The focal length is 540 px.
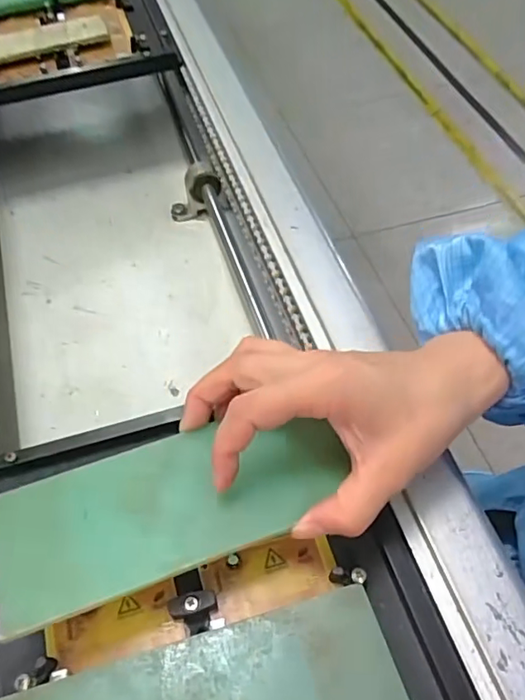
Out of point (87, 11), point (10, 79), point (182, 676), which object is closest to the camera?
point (182, 676)

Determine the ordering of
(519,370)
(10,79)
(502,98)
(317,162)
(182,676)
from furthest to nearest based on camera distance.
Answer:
(502,98)
(317,162)
(10,79)
(519,370)
(182,676)

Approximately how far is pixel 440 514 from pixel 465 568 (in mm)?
33

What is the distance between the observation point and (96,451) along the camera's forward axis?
0.328 m

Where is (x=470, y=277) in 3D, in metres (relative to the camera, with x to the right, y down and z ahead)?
(0.110, -0.035, 0.298)

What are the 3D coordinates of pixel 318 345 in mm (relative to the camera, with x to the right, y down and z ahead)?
(39, 0, 387)

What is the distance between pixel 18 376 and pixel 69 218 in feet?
0.696

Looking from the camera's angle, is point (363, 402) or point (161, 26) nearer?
point (363, 402)

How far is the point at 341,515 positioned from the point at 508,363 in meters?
0.112

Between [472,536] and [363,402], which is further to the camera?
[472,536]

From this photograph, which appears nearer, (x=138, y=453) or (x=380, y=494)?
(x=380, y=494)

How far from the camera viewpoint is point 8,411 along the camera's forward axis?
47.1 cm

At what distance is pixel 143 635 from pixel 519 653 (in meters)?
0.189

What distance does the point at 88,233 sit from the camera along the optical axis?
61.6 centimetres

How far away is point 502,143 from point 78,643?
5.918ft

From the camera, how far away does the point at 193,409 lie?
11.82 inches

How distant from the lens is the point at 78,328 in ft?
1.751

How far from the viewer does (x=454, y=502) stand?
29.7cm

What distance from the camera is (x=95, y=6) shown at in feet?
2.198

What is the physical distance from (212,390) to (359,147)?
145.0cm

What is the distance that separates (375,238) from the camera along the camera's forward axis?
150.5 cm

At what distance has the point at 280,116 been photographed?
5.442ft

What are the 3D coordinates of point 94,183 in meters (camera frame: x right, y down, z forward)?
(-0.197, -0.187, 0.672)
